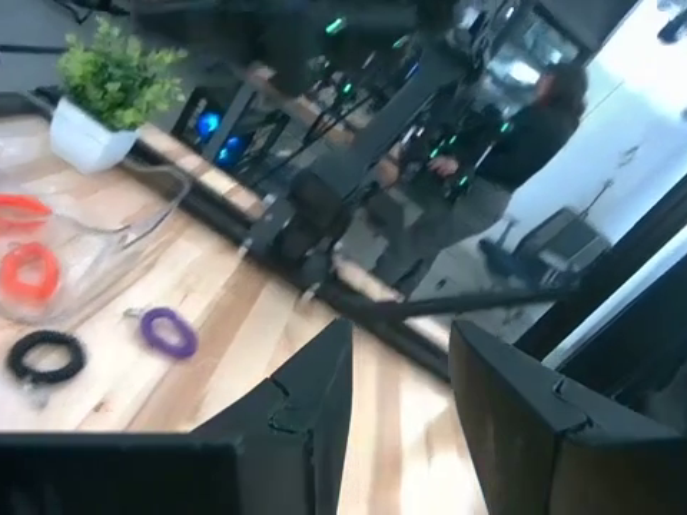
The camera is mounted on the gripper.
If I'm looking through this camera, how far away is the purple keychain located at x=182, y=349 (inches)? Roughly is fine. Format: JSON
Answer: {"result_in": 17}
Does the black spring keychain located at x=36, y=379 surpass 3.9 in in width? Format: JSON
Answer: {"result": false}
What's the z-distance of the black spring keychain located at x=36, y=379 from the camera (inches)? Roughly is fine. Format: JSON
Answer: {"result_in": 13}
